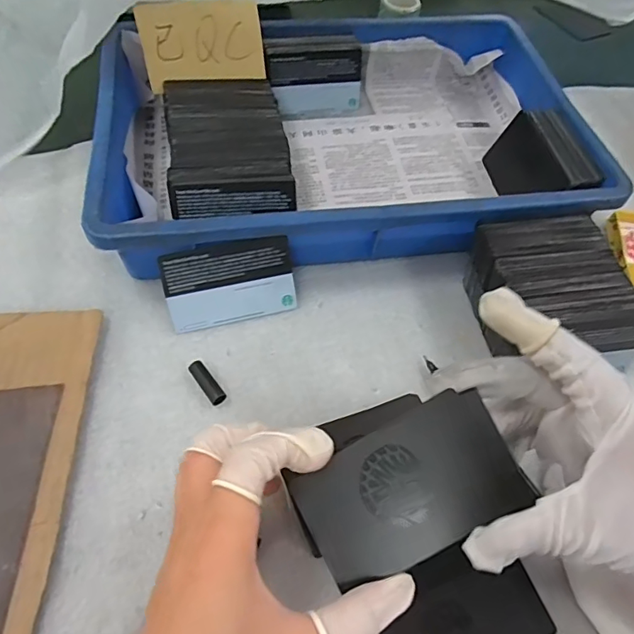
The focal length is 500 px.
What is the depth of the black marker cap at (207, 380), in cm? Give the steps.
Opposite edges: (192, 362), (221, 403)
Physical size: about 3.2 cm
Apparent size = sqrt((221 - 192)^2 + (403 - 362)^2) = 50 px
Depth = focal length * physical size / apparent size = 500 * 3.2 / 50 = 32.0 cm
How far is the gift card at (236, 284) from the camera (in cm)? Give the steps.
Opposite edges: (164, 294), (292, 269)
Physical size: about 8.8 cm
Apparent size = sqrt((292 - 164)^2 + (294 - 269)^2) = 130 px
Depth = focal length * physical size / apparent size = 500 * 8.8 / 130 = 33.8 cm
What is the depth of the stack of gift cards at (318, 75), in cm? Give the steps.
Opposite edges: (267, 75), (361, 75)
Physical size: about 8.7 cm
Apparent size = 361 - 267 = 94 px
Depth = focal length * physical size / apparent size = 500 * 8.7 / 94 = 46.3 cm
